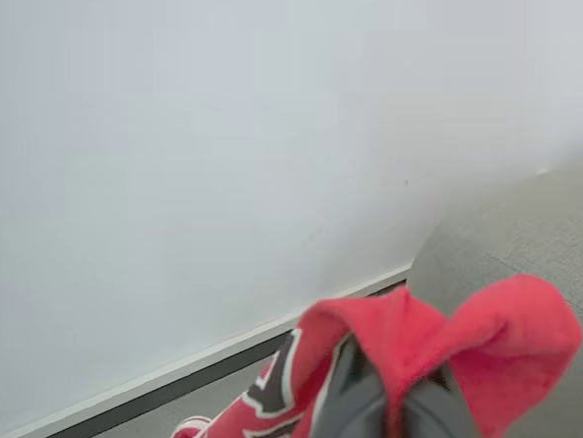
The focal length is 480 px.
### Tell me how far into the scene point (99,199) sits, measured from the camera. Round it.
62 cm

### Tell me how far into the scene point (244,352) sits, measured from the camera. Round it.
82 cm

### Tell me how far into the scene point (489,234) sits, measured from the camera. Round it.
56 cm

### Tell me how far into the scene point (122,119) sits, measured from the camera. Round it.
60 cm

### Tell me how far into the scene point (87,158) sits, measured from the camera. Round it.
60 cm

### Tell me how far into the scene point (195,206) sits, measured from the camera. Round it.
68 cm

